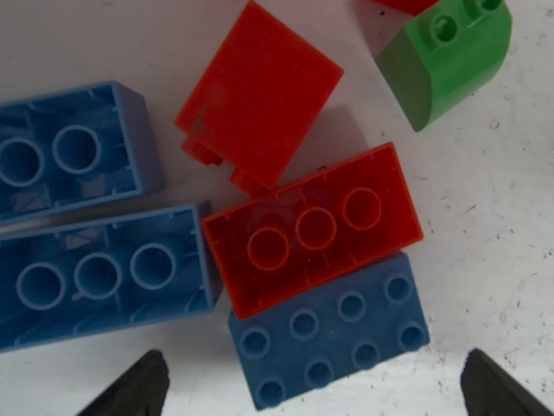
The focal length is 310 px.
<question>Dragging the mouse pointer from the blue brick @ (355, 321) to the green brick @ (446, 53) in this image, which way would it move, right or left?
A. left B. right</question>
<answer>B</answer>
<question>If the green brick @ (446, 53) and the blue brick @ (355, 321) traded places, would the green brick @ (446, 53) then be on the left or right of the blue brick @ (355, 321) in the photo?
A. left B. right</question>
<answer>A</answer>
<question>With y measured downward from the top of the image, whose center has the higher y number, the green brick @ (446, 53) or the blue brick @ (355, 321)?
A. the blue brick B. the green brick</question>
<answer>A</answer>
